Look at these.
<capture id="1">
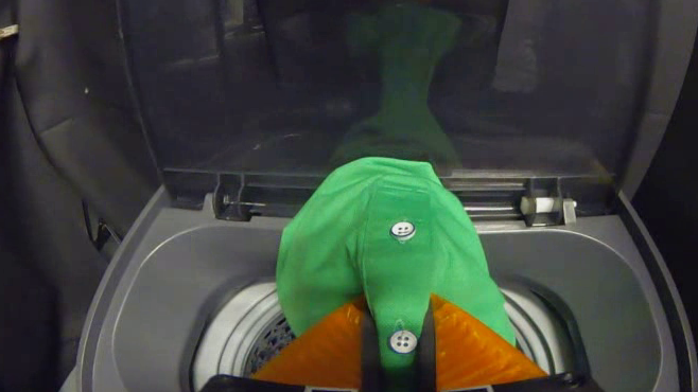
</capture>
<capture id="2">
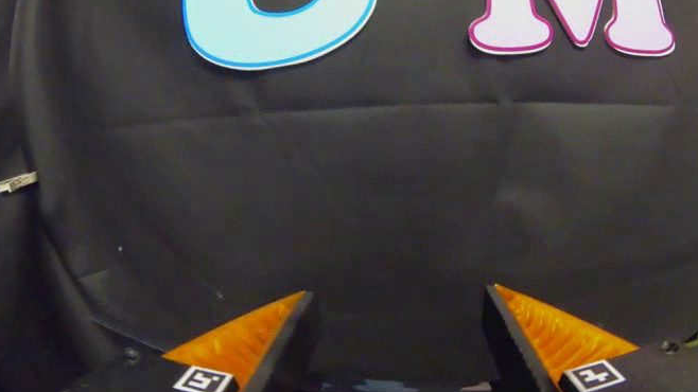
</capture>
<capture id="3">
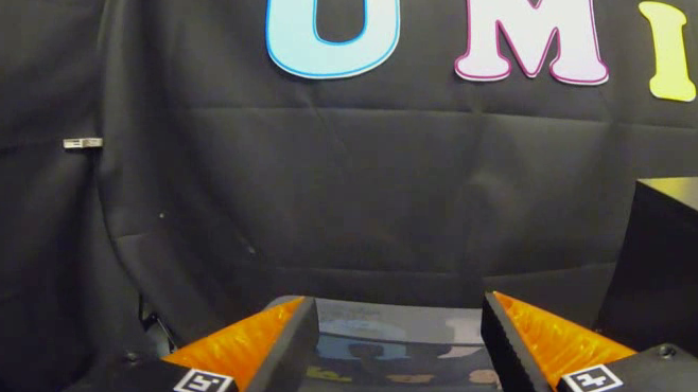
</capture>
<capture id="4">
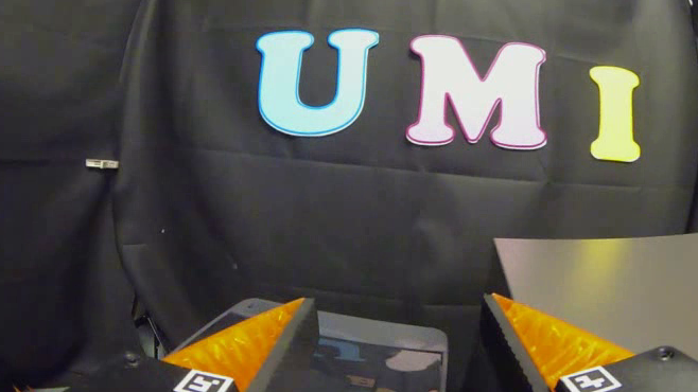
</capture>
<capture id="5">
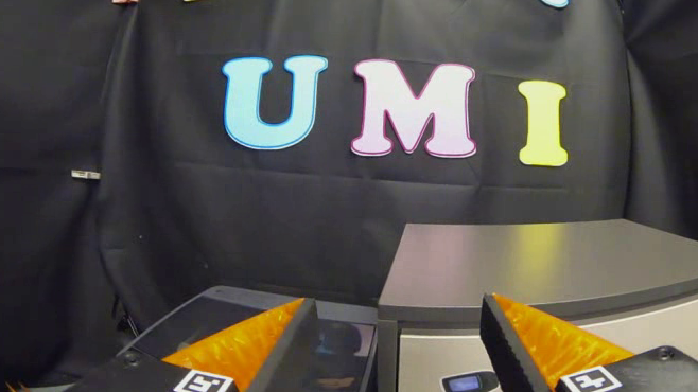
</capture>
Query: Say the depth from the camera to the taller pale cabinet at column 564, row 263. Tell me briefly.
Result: Depth: 30 cm.
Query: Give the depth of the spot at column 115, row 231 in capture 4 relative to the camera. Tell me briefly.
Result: Roughly 95 cm.
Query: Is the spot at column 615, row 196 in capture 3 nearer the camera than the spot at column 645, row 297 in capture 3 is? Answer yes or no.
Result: No.
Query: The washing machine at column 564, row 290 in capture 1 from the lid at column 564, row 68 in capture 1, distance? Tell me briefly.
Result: Roughly 18 cm.
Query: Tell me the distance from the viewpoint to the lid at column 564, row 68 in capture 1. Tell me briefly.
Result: Depth: 16 cm.
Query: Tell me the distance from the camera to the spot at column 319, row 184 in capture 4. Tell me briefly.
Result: Roughly 86 cm from the viewpoint.
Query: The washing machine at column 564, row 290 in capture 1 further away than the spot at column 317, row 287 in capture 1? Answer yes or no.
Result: Yes.
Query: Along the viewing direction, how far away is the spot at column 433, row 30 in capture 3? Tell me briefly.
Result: Maybe 59 cm.
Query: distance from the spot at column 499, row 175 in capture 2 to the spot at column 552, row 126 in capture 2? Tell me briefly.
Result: It comes to 11 cm.
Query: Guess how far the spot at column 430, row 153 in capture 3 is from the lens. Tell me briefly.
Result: It's about 66 cm away.
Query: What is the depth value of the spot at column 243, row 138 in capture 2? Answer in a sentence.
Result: The camera is 46 cm from the spot at column 243, row 138 in capture 2.
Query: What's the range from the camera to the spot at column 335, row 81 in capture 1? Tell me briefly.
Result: It's roughly 19 cm from the lens.
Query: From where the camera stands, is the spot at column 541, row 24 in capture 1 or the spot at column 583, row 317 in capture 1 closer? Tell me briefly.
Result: The spot at column 541, row 24 in capture 1 is nearer.
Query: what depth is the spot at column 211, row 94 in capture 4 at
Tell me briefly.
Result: 87 cm or so.
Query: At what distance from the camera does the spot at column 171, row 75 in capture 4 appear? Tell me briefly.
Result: 88 cm or so.
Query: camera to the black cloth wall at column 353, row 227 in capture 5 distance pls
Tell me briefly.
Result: Depth: 98 cm.
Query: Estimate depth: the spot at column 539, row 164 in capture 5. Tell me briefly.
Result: Somewhere near 92 cm.
